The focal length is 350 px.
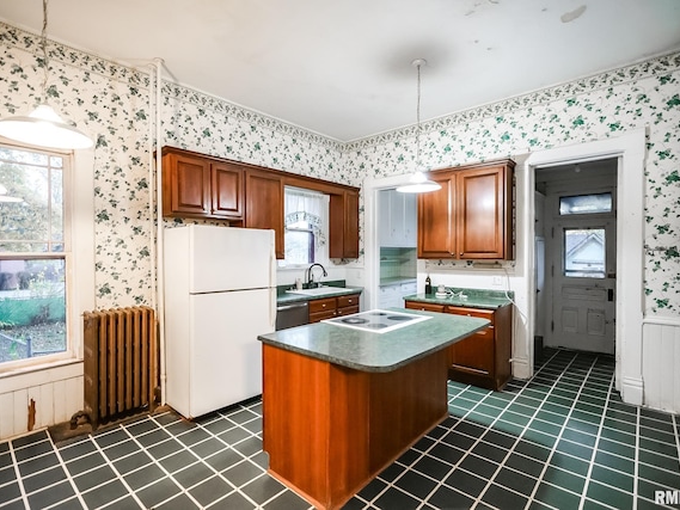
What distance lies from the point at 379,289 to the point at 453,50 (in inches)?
125

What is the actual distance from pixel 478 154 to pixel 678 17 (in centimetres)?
180

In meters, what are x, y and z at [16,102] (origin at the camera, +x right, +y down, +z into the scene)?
(-2.40, -1.13, 2.48)

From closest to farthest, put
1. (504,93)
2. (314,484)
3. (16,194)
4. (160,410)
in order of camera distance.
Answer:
1. (314,484)
2. (16,194)
3. (160,410)
4. (504,93)

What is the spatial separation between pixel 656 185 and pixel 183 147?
14.4 ft

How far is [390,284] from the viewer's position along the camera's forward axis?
5.67 metres

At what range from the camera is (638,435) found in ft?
8.69

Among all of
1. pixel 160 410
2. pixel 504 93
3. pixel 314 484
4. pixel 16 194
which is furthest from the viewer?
pixel 504 93

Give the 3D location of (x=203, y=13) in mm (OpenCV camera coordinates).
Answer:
(-942, -1666, 2353)

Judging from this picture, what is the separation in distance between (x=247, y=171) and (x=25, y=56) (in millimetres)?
1887

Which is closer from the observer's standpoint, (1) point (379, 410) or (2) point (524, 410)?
(1) point (379, 410)

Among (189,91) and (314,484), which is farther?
(189,91)

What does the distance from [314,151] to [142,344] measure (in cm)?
328

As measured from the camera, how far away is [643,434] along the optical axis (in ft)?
8.75

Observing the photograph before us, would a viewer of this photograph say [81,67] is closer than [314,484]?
No

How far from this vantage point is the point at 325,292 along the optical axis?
4426 mm

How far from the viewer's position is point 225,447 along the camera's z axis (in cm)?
246

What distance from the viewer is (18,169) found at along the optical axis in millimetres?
2557

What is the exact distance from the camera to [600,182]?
4.84 m

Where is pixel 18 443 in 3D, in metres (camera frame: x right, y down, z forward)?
(-2.32, 1.36, 2.42)

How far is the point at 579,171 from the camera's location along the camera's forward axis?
4.86m

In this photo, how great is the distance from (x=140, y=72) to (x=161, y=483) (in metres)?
3.33

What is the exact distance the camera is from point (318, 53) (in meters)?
2.85
